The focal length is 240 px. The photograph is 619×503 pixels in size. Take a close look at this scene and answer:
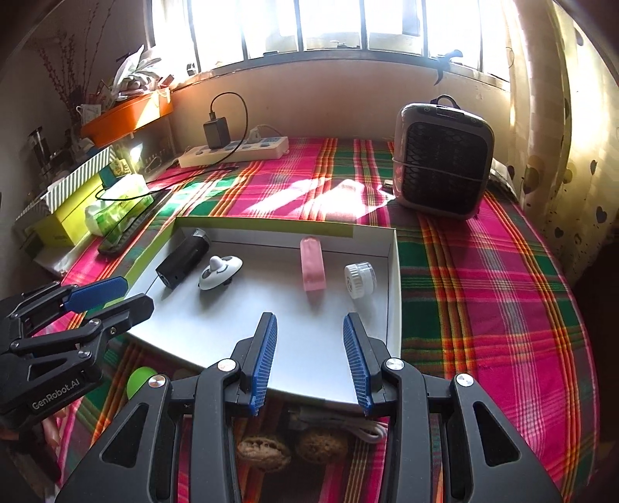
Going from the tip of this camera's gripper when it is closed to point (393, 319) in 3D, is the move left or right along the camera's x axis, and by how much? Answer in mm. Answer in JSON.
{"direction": "right", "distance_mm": 59}

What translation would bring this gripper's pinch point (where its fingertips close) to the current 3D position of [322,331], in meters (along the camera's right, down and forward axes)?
(0.010, 0.018, 0.044)

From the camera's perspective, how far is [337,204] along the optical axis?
11.48 inches

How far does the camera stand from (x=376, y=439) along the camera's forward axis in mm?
111

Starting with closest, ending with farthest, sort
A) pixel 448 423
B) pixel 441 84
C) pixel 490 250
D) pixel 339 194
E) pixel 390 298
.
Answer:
pixel 448 423, pixel 390 298, pixel 490 250, pixel 339 194, pixel 441 84

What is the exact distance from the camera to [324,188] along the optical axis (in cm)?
32.3

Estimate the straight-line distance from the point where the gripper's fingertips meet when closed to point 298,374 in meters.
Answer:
0.05

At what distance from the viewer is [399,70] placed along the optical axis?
0.36m

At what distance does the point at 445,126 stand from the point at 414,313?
188mm

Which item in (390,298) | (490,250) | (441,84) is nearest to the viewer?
(390,298)

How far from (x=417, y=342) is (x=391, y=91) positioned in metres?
0.50

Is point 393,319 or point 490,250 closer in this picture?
point 393,319

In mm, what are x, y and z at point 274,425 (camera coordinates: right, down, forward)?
(-22, 107, 126)

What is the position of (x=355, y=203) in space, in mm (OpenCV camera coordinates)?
(60, -70, 290)

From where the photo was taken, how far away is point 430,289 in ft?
0.62

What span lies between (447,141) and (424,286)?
0.497 ft

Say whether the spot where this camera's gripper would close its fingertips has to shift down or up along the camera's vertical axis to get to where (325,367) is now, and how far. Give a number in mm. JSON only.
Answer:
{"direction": "down", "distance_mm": 38}

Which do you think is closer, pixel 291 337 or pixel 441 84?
pixel 291 337

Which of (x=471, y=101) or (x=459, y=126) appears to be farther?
(x=471, y=101)

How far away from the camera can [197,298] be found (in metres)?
0.20

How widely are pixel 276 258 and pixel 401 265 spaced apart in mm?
121

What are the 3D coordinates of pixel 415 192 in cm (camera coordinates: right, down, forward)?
(12.5, -7.7, 24.7)

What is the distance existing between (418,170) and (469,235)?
3.88 inches

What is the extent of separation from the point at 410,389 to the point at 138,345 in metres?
0.22

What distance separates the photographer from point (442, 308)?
0.17 metres

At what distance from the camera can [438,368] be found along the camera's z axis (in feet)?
0.46

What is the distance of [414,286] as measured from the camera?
0.20m
